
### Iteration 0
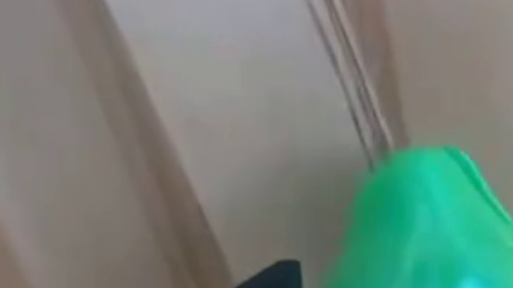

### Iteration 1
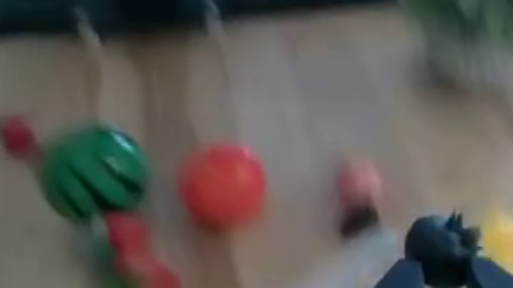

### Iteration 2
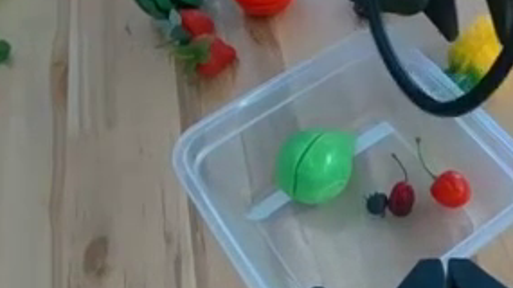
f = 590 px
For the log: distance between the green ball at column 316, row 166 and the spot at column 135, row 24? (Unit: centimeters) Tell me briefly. approx 25.1 cm
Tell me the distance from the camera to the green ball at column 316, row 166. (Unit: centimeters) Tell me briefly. About 37.6 cm.
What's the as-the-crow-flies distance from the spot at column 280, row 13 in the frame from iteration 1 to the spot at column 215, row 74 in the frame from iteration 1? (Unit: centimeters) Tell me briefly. Best guess: 11.4 cm.
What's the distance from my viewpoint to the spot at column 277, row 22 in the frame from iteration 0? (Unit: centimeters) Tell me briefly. Estimated at 12.2 cm.
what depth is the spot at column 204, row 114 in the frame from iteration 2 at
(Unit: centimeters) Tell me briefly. 47.4 cm or so.
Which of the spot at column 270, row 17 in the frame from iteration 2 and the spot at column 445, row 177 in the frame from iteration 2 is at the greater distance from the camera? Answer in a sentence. The spot at column 270, row 17 in the frame from iteration 2 lies farther out.
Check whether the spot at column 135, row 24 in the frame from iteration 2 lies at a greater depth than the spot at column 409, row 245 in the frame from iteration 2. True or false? True
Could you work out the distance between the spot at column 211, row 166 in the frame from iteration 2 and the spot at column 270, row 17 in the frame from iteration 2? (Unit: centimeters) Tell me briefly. roughly 15.2 cm
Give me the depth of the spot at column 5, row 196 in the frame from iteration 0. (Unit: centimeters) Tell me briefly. Roughly 14.4 cm.
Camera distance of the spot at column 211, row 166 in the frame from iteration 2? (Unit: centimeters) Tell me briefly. About 44.4 cm from the camera.
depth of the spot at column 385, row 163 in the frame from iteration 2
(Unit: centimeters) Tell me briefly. Maybe 41.0 cm.
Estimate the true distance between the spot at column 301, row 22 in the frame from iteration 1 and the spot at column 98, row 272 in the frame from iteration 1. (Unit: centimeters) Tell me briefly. Roughly 31.7 cm.
